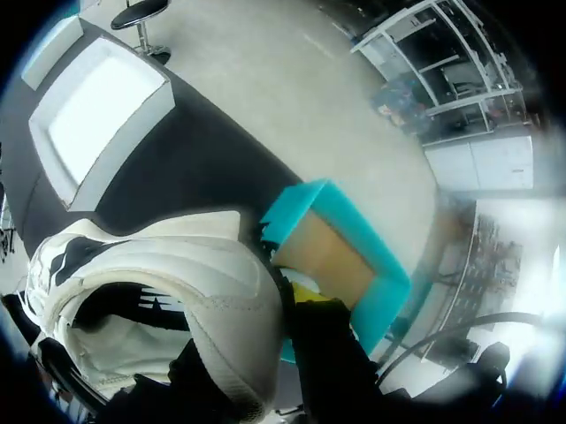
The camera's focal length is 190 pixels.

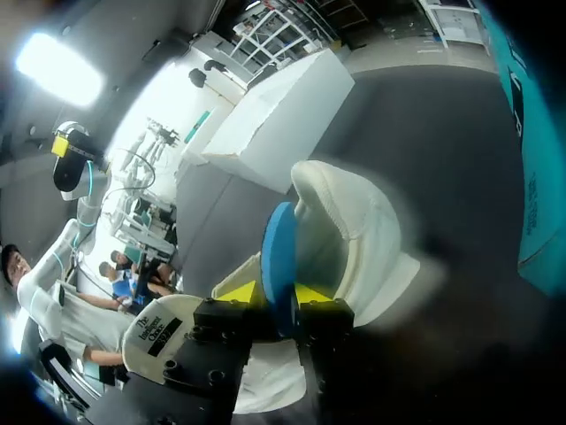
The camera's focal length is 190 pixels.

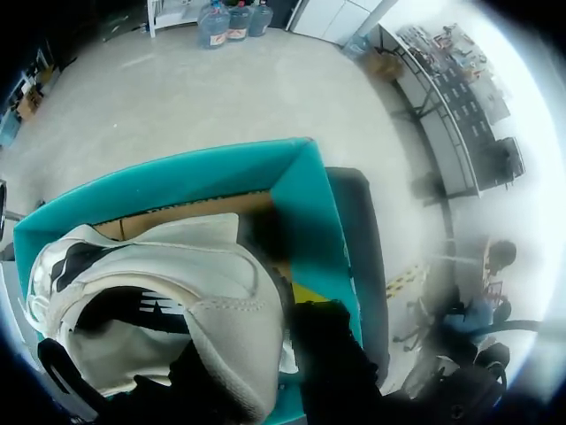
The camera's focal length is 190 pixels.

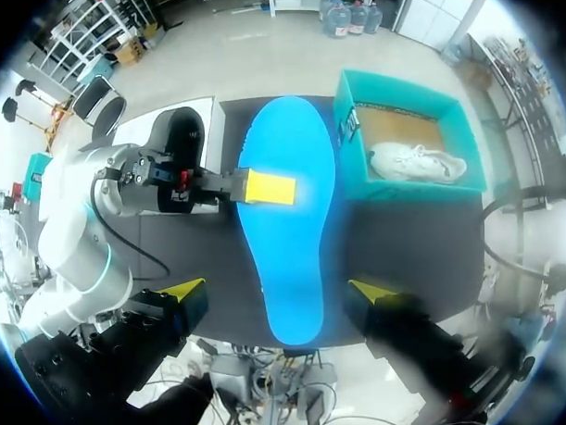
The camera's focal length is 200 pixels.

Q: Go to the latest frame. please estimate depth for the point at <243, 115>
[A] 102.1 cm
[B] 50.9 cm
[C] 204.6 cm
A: [B]
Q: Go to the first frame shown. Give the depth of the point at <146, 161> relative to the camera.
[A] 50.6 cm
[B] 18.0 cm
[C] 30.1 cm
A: [C]
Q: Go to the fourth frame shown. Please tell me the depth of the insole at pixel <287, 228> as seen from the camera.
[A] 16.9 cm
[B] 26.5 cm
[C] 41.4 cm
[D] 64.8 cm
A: [A]
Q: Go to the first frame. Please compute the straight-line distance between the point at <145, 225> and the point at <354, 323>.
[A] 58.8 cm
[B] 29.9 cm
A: [A]
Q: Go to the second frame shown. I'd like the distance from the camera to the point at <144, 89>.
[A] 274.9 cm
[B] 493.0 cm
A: [A]
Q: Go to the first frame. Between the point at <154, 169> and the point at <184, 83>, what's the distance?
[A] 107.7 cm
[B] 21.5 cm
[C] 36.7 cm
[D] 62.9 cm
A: [B]
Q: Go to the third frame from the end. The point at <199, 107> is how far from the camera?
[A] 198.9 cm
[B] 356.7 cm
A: [B]
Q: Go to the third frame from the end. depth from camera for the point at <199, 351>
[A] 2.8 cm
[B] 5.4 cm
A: [B]
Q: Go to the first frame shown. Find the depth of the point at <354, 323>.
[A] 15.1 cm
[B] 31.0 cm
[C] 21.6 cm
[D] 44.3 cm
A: [D]
